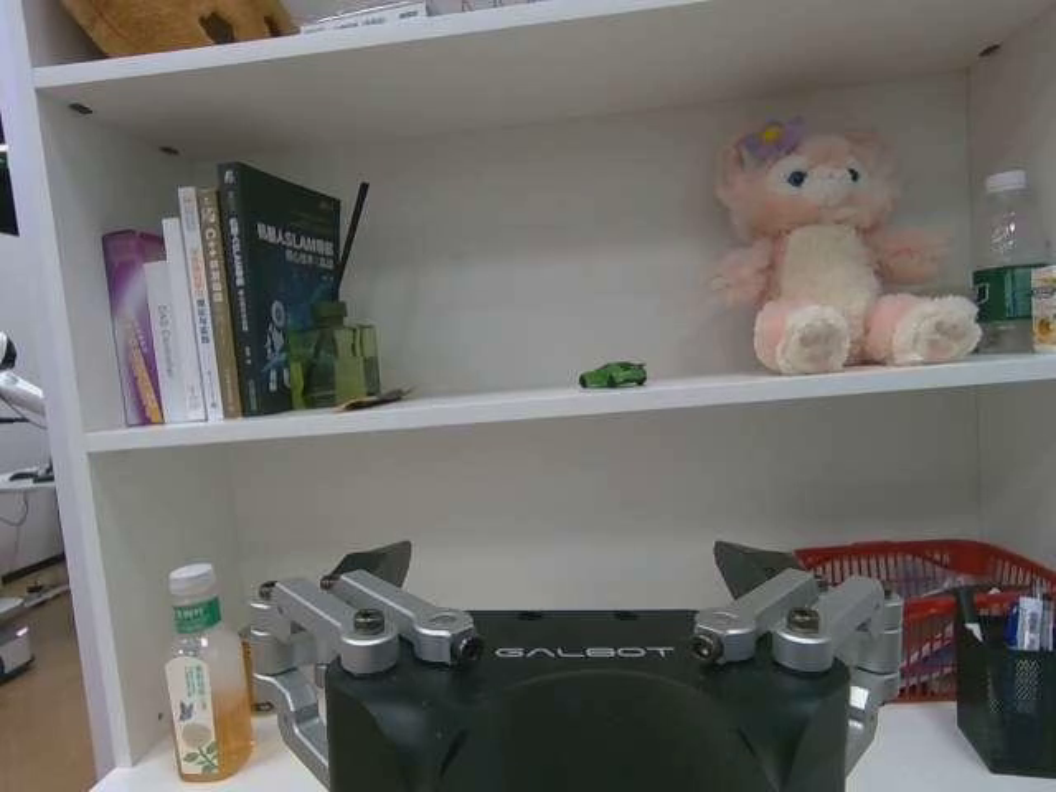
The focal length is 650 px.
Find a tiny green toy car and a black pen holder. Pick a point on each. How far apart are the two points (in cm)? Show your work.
Tiny green toy car: at (614, 373), depth ≈ 63.4 cm
Black pen holder: at (1010, 693), depth ≈ 54.0 cm
Offset across the image ≈ 42.0 cm
Depth offset = 63.4 - 54.0 = 9.4 cm
Distance = √(offset across the image² + depth offset²) = √(42.0² + 9.4²) = 43.0 cm
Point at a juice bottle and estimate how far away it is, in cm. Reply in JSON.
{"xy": [205, 697], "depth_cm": 61.7}
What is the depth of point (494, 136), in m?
0.804
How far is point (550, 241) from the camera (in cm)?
81.0
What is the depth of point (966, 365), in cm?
55.6
